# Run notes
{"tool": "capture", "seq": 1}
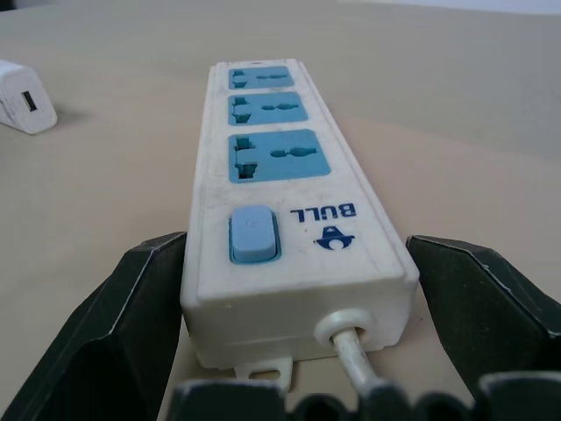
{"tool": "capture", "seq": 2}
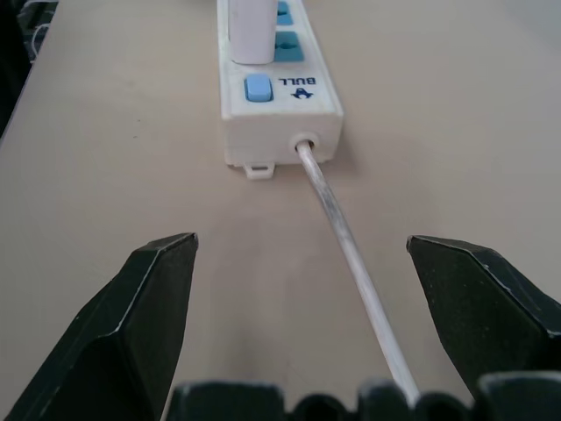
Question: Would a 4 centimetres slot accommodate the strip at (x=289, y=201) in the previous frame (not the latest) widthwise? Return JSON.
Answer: {"result": false}

